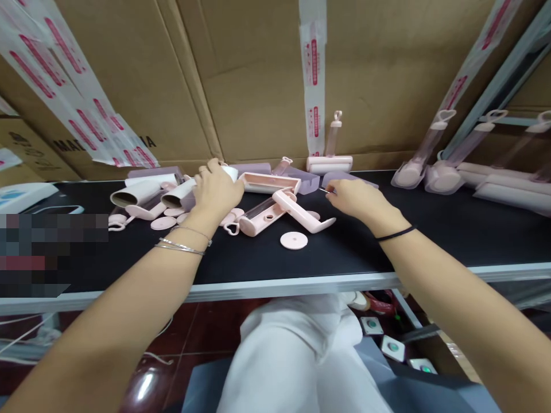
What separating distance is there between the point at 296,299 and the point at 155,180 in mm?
469

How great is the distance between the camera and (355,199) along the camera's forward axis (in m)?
0.242

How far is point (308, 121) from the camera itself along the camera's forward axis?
0.424 m

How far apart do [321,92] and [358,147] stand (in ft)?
0.604

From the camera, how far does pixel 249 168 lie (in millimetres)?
473

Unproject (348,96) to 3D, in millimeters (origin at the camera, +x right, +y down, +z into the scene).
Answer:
(160, -316, 389)

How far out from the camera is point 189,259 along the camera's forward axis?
0.671 ft

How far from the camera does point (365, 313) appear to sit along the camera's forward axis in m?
0.826

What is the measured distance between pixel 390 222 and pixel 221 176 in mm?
243

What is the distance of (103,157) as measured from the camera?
466 millimetres

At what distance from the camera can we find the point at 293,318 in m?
0.330

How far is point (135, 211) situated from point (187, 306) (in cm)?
86.0

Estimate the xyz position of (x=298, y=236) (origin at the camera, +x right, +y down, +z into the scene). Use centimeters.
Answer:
(3.5, 5.9, 27.1)

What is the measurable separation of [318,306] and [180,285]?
0.349 metres

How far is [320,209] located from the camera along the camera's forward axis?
36.6 centimetres

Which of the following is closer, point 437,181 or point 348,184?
point 348,184

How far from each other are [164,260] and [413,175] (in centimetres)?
47.4

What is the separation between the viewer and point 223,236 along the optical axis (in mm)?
288

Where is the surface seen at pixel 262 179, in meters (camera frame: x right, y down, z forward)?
(-0.026, -0.072, 0.372)
